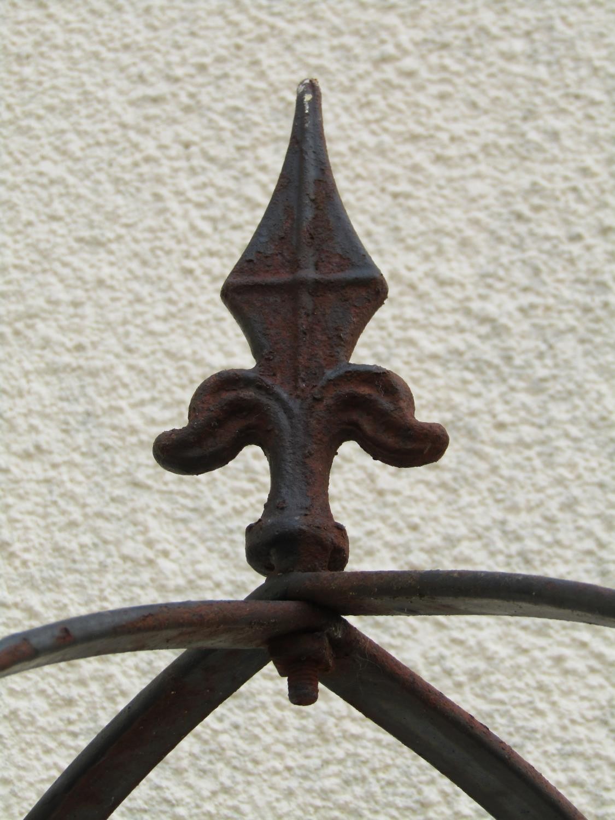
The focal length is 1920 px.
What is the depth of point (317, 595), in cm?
43.0
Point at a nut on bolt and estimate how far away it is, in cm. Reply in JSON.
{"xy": [302, 663], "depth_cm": 43.1}
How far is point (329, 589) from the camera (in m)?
0.428
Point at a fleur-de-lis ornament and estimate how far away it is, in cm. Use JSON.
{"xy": [301, 367], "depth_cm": 46.9}
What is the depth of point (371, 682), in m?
0.443
